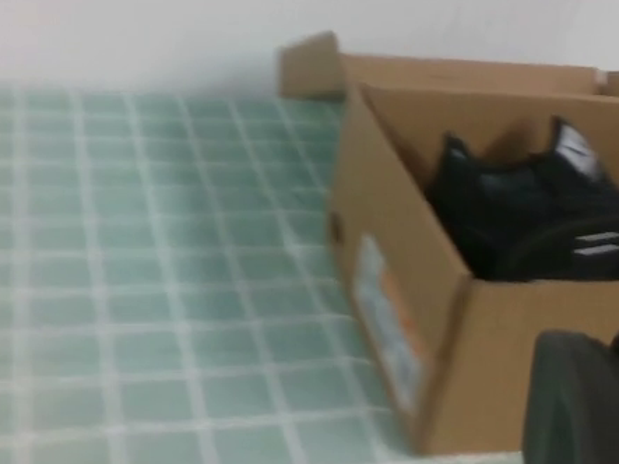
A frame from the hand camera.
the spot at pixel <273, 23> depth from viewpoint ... 76 cm
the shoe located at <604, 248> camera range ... 51 cm
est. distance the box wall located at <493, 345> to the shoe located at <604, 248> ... 12 cm
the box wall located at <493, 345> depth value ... 43 cm
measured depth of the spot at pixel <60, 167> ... 66 cm
